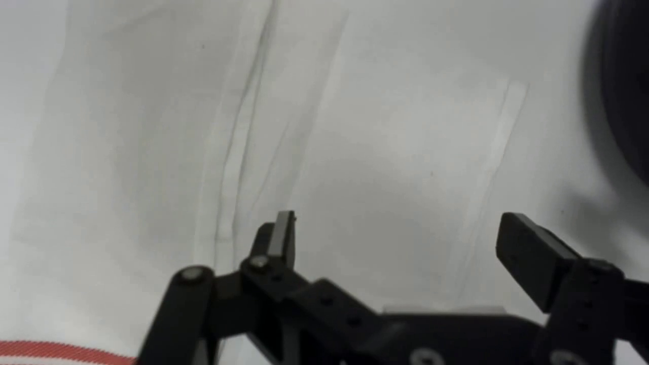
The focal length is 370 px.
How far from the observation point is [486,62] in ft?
0.845

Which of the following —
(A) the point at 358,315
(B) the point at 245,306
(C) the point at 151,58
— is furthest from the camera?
(C) the point at 151,58

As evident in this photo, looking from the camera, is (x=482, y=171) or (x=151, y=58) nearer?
(x=151, y=58)

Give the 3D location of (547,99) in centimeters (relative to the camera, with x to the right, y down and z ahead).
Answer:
(16.0, -6.1, 26.8)

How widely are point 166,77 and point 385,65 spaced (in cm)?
13.7

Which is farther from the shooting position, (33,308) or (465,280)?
(465,280)

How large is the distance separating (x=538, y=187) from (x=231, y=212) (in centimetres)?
22.1

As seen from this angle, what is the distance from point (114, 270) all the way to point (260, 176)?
0.107 metres

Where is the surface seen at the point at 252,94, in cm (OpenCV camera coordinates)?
(-4.6, -5.6, 23.2)

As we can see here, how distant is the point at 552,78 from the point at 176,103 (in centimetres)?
25.8

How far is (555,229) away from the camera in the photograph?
0.923 ft

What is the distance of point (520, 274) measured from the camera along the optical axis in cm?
14.4

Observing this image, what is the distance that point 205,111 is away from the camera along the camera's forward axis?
0.229 m

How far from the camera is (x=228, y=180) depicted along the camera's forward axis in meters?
0.236

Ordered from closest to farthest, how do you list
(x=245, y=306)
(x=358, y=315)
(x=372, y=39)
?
1. (x=358, y=315)
2. (x=245, y=306)
3. (x=372, y=39)

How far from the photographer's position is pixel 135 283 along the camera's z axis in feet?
0.766

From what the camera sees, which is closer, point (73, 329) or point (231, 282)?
point (231, 282)

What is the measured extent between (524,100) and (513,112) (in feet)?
0.038

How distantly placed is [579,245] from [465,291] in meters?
0.100

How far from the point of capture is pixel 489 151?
26.5cm

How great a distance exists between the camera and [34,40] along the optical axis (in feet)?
0.680

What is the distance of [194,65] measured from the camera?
22.4 cm

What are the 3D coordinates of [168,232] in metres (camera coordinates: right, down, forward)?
(-0.099, 0.031, 0.233)
